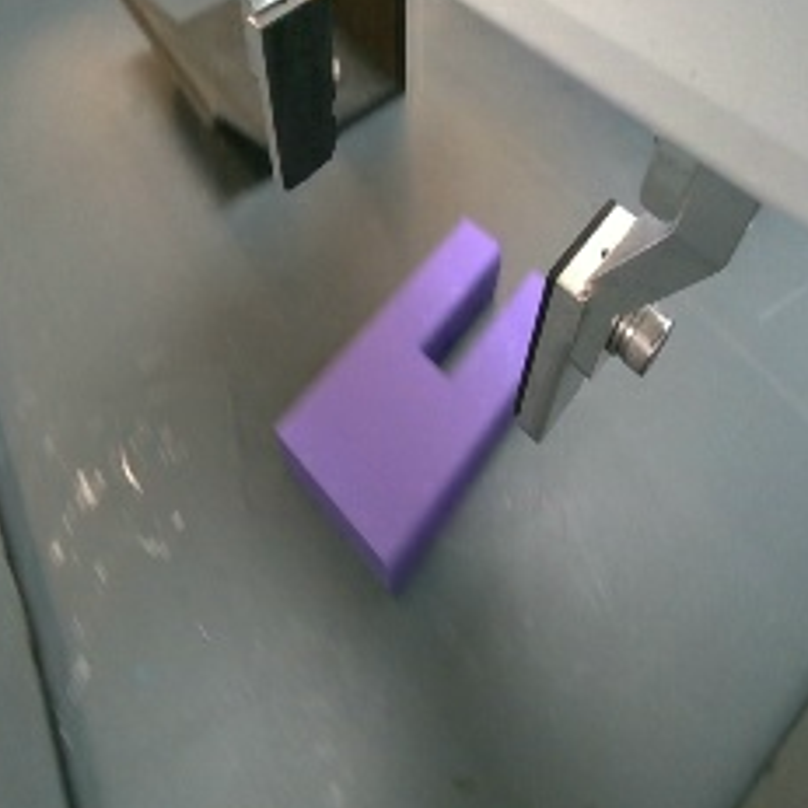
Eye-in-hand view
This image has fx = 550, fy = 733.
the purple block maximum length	10.1 cm
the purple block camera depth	17.6 cm
